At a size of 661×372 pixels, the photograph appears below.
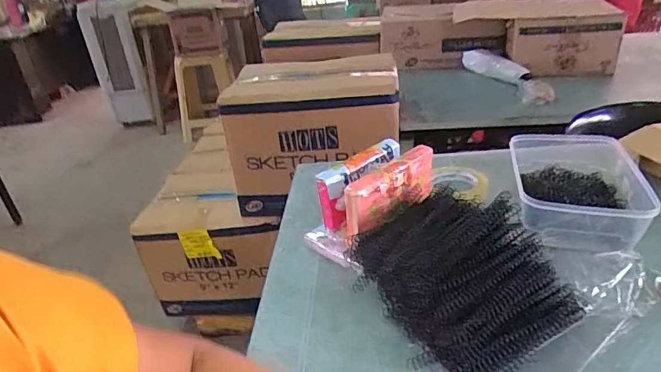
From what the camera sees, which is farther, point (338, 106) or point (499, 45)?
point (499, 45)

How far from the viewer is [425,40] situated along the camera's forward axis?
193.5 cm

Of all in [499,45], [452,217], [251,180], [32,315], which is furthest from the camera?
[499,45]

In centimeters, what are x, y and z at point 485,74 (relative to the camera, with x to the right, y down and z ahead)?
(58.6, -42.1, 179.8)

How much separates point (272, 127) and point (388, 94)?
34.4cm

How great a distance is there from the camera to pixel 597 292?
534 millimetres

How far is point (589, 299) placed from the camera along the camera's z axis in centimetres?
52.2

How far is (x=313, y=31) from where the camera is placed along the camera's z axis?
2467mm

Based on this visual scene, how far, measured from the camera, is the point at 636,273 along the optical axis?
55.4 centimetres

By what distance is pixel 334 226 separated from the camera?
0.663 meters

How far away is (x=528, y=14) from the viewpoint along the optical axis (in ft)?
5.834

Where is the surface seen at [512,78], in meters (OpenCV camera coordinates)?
(0.625, -0.370, 1.634)

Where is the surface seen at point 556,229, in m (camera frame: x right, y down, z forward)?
(0.290, 0.056, 0.610)

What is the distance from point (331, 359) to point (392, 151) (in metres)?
0.319

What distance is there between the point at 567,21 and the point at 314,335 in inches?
64.24

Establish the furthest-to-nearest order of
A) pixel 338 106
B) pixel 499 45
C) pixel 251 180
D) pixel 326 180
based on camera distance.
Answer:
pixel 499 45, pixel 251 180, pixel 338 106, pixel 326 180

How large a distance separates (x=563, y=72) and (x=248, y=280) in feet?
4.540

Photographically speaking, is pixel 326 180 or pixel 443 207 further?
pixel 326 180

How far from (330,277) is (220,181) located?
4.141ft

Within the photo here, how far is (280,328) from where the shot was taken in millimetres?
558

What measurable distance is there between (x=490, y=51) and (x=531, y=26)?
166 millimetres

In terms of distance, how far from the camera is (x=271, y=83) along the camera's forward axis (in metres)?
1.568

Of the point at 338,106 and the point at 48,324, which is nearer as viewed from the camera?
the point at 48,324
